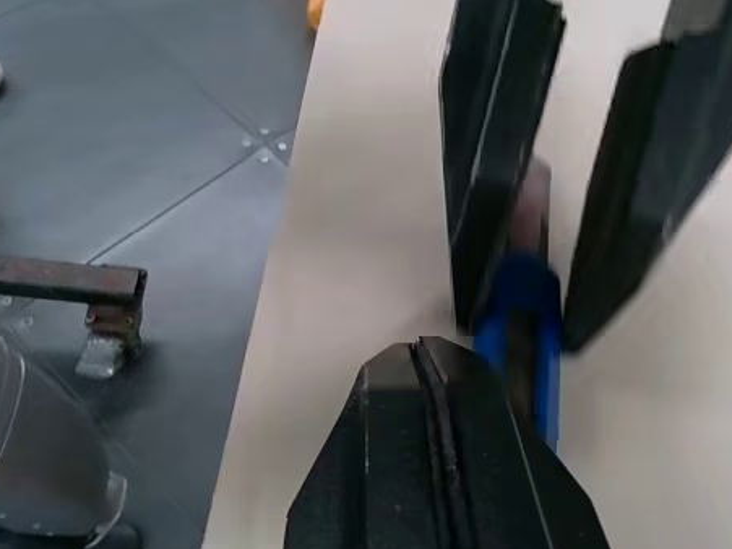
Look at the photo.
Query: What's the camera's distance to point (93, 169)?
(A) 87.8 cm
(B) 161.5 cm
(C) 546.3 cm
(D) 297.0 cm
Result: A
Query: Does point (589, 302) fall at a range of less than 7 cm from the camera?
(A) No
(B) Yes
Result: A
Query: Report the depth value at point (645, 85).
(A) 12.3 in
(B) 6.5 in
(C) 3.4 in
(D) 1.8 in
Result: C
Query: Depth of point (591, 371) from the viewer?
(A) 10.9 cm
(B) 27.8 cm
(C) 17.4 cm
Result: A
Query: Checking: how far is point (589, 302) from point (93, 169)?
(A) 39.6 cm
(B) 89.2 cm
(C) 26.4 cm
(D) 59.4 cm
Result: B
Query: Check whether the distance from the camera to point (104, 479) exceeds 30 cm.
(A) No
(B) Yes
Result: B
